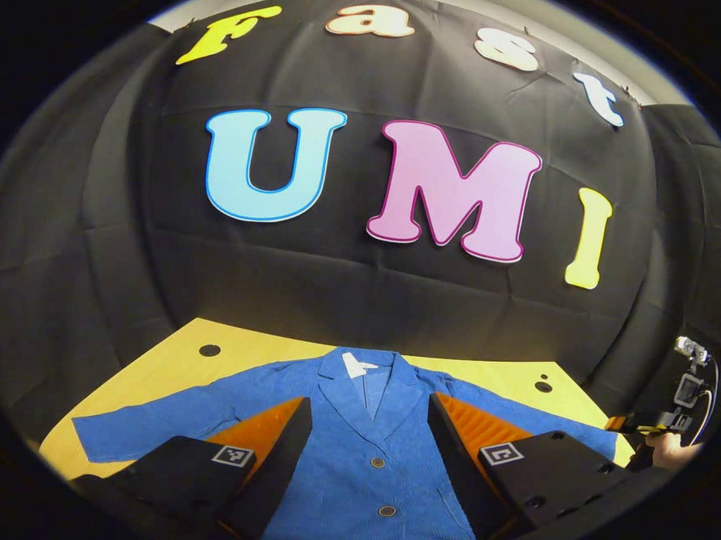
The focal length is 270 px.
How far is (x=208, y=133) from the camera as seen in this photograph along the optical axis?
0.51m

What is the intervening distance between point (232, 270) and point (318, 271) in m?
0.22

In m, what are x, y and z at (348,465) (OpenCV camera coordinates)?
(-0.019, 0.310, 0.276)

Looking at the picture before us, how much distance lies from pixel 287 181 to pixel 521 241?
1.805ft

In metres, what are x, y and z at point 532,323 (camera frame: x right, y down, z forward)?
(0.459, 0.157, 0.591)

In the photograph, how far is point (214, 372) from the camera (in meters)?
0.46

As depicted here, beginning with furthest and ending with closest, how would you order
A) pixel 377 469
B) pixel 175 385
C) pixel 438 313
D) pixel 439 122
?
pixel 438 313, pixel 439 122, pixel 175 385, pixel 377 469

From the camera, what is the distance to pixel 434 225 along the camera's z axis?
543 mm

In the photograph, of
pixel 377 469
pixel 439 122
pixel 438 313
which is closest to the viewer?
pixel 377 469

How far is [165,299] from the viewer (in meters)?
0.65

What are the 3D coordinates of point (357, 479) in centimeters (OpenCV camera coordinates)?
(-0.6, 31.9, 25.1)

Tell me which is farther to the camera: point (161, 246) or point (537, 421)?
point (161, 246)

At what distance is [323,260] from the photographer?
594 millimetres

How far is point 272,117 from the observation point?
19.89 inches

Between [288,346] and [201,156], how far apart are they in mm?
601

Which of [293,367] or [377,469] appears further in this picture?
[293,367]

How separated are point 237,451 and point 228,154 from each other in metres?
0.66

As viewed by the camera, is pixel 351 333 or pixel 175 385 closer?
pixel 175 385

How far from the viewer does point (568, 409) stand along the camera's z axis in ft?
1.35

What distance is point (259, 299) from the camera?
2.057ft

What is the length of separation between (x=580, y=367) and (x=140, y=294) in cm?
151.5

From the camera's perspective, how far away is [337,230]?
575mm

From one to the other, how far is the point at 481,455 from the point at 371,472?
321mm
